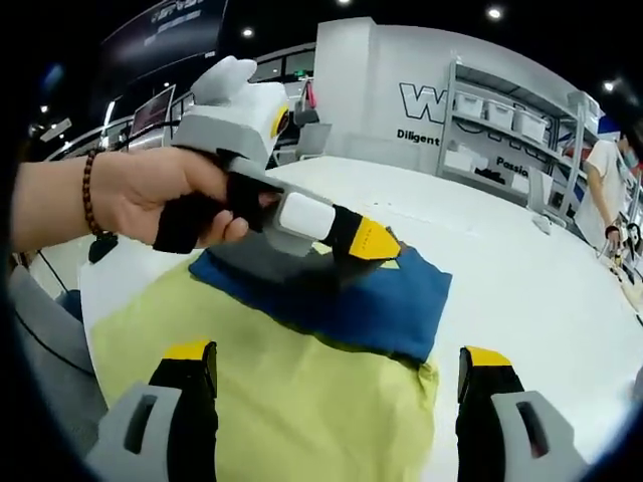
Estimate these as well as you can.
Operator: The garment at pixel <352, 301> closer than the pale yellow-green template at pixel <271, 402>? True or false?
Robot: false
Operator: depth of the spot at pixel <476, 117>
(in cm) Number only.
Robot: 129.9
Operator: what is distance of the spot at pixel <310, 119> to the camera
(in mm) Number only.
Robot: 2223
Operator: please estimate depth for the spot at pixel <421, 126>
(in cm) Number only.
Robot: 206.6
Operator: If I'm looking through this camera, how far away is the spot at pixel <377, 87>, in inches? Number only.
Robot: 78.8
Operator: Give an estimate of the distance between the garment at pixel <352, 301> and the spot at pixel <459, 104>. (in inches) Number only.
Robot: 84.3
